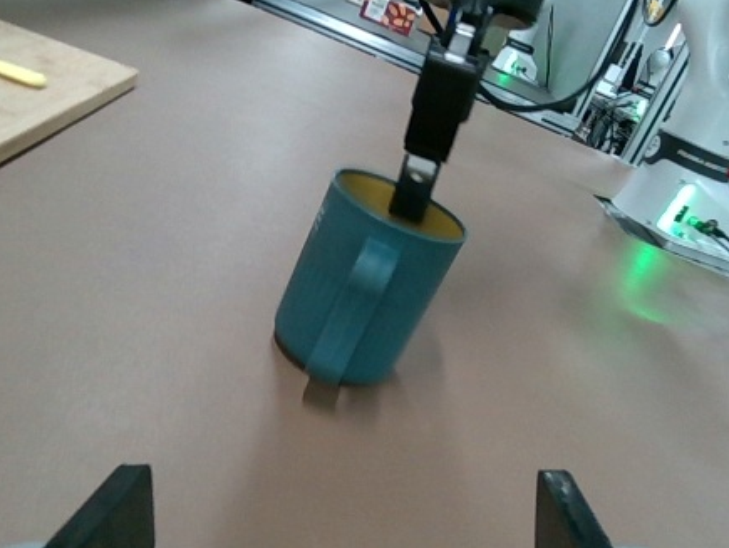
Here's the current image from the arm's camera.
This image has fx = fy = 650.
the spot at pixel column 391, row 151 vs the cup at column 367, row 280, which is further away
The spot at pixel column 391, row 151
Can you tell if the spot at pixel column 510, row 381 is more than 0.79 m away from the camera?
No
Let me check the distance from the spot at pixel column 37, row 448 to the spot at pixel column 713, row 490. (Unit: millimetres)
~378 mm
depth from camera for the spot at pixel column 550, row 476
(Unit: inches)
~5.7 in
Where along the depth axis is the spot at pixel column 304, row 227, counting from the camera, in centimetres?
~52.8 cm
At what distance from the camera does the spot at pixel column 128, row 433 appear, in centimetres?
~27.5 cm
